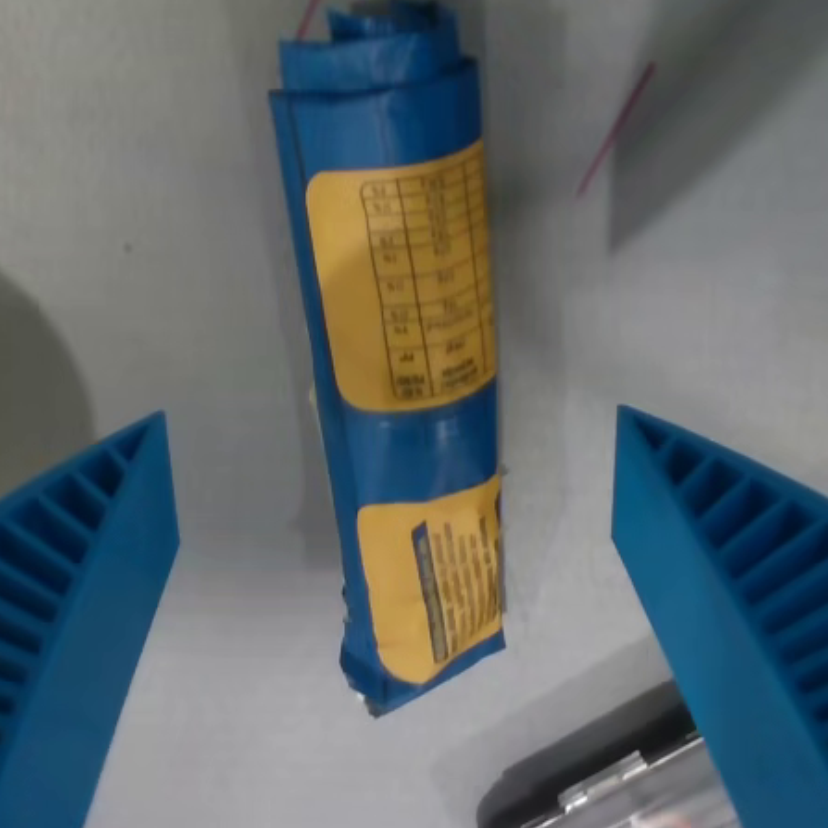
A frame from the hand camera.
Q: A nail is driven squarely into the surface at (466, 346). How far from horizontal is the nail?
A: 56°
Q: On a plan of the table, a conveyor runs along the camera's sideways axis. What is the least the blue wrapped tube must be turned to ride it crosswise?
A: 3°
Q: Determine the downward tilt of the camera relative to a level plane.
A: 64°
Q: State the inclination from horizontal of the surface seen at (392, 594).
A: 6°
